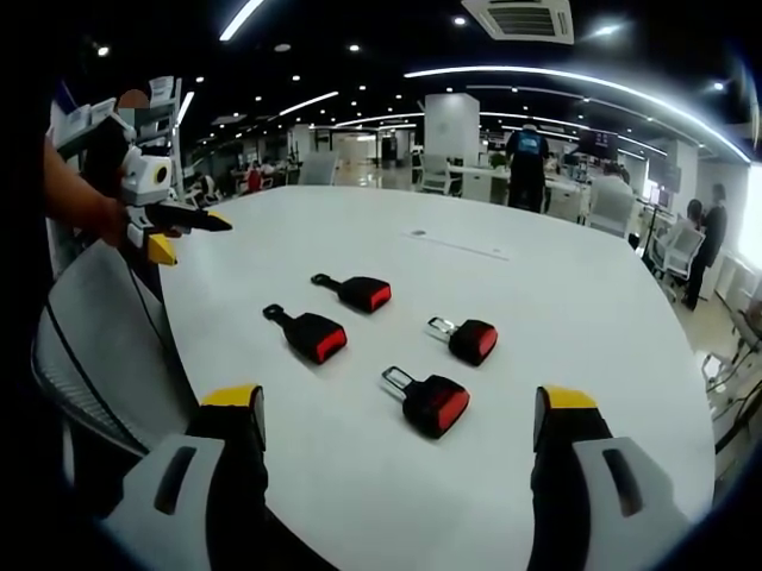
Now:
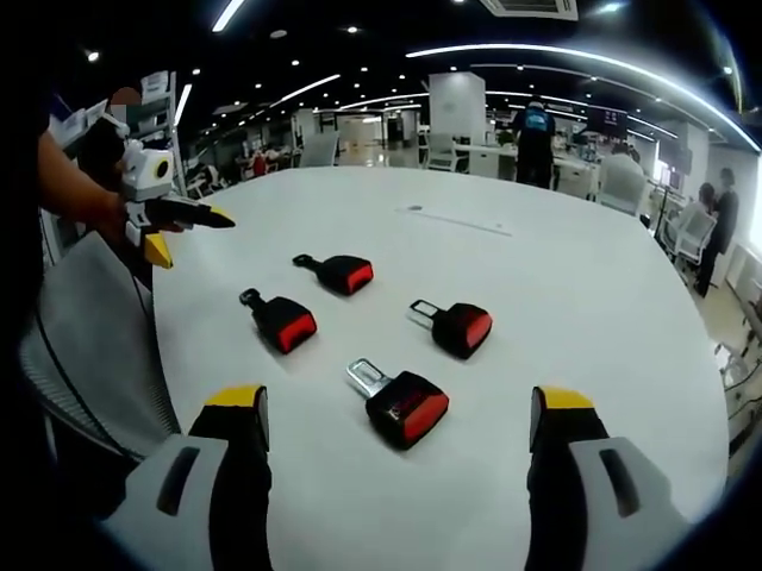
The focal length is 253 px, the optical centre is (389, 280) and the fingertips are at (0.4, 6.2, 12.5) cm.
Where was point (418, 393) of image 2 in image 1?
[446, 391]
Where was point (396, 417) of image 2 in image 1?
[430, 412]
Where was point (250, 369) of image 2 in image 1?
[283, 377]
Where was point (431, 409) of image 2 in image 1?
[457, 405]
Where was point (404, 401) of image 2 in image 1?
[435, 398]
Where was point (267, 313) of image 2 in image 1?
[298, 327]
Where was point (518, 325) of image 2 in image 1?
[519, 338]
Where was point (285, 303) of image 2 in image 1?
[316, 319]
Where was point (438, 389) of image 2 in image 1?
[463, 388]
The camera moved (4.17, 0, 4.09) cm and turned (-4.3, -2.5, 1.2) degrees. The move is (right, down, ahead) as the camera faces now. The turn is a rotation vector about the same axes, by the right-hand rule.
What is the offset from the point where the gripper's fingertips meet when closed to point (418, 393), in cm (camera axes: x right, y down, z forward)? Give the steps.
Same point in image 1: (446, 391)
Lens distortion: too large to triangulate
Depth ≈ 16.9 cm
Right of the camera ≈ 2.1 cm
Down from the camera ≈ 8.1 cm
Offset = (right, down, depth) - fingertips = (2.1, 8.1, 16.9) - (0.4, 6.2, 12.5) = (1.7, 1.9, 4.4) cm
If I closed now, would that point be between the fingertips? no
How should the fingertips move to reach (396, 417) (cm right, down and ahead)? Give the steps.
Same point in image 1: (430, 412)
Lens distortion: too large to triangulate
Depth ≈ 15.5 cm
Right of the camera ≈ 0.5 cm
Down from the camera ≈ 9.4 cm
Offset = (right, down, depth) - fingertips = (0.5, 9.4, 15.5) - (0.4, 6.2, 12.5) = (0.1, 3.2, 3.0) cm
If I closed now, would that point be between the fingertips? no
